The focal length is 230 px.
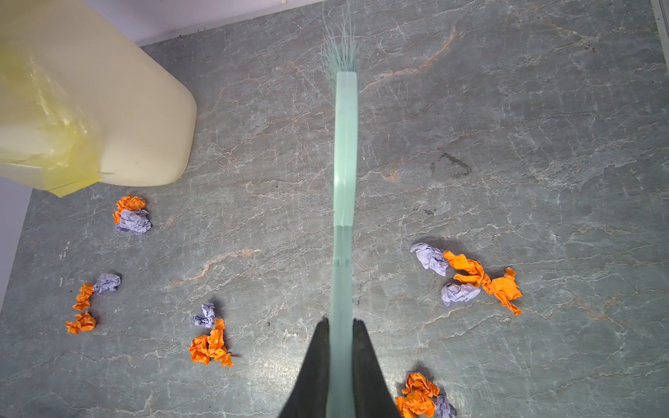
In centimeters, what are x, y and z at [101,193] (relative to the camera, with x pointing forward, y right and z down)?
(46.7, -47.4, -1.4)

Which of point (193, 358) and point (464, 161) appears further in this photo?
point (193, 358)

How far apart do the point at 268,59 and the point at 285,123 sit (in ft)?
0.415

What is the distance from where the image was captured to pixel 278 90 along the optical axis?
1.312 feet

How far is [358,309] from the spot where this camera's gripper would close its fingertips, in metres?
0.226

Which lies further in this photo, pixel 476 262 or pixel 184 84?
pixel 184 84

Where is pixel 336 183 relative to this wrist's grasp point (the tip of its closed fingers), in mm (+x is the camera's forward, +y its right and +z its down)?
(2, 0, -58)

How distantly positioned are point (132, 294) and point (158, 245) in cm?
8.7

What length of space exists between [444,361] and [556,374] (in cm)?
10.7

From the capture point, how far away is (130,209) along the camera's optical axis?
1.375 ft

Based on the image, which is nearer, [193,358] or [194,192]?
[193,358]

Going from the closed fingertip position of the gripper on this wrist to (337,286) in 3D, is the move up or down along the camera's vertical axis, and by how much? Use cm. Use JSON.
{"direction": "up", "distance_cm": 2.0}

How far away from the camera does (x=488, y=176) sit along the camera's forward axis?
0.963 feet

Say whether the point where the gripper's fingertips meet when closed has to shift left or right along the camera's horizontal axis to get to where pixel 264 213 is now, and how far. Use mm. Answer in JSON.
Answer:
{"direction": "left", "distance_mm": 113}

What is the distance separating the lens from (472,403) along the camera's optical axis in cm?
25.7

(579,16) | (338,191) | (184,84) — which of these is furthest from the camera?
(184,84)

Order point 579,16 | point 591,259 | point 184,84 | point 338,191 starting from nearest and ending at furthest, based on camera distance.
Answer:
point 338,191
point 591,259
point 579,16
point 184,84

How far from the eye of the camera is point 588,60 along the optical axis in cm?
28.8

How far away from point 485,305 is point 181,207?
0.476m

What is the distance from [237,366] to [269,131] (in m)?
0.334

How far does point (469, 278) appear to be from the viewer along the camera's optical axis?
0.266 m

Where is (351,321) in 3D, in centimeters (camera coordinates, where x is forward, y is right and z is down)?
(8.4, 0.4, 4.0)

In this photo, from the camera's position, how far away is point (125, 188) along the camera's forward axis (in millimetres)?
453

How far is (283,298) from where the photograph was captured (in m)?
0.332

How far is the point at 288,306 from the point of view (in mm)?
328

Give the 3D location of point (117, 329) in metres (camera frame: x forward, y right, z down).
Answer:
(0.397, -0.376, 0.203)

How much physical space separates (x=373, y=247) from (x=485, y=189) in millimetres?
155
